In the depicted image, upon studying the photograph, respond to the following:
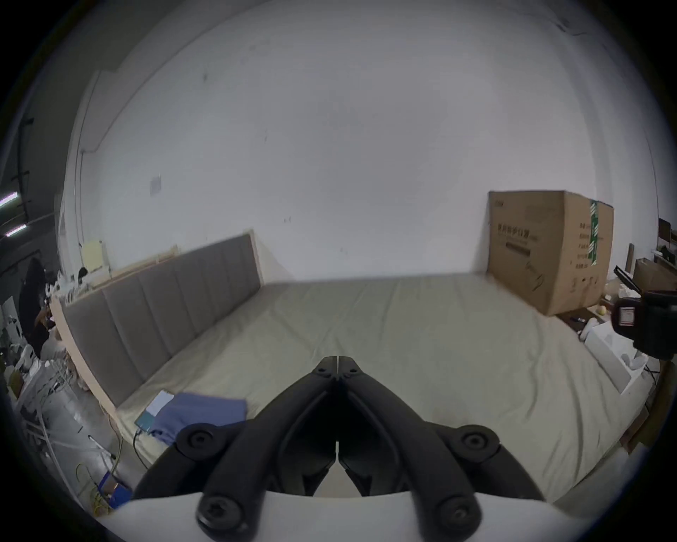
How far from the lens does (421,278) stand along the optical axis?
42.81 inches

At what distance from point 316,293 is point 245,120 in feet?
4.145

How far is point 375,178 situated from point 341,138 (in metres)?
0.309

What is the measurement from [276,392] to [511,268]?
117.0cm

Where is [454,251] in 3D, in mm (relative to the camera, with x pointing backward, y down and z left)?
(-1082, -123, -700)

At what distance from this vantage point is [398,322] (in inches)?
27.64

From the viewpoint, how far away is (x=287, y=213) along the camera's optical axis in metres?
1.186

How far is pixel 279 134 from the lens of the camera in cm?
103.2

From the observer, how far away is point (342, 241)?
1.183 metres

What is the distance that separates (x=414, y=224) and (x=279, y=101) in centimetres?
117.4

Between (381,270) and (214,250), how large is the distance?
0.940 meters

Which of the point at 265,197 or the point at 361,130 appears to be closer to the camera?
the point at 361,130

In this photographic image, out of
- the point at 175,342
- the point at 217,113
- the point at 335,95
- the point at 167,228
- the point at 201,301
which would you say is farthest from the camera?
the point at 167,228

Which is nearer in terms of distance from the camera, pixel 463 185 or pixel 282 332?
pixel 282 332

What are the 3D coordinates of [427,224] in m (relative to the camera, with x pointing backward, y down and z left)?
(-1.068, -0.275, -0.509)

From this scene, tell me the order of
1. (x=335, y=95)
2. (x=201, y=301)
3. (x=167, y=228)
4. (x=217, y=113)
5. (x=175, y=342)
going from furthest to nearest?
(x=167, y=228) > (x=217, y=113) > (x=335, y=95) > (x=201, y=301) > (x=175, y=342)

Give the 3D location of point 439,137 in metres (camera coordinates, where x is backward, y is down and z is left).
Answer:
(-0.894, -0.772, -0.579)

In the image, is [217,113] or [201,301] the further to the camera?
[217,113]

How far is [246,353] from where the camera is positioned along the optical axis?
61.1 cm

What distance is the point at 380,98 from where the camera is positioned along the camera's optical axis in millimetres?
873

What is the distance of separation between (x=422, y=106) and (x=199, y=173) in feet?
5.306

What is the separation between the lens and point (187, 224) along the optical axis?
4.377 ft

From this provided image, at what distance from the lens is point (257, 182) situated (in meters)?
1.150
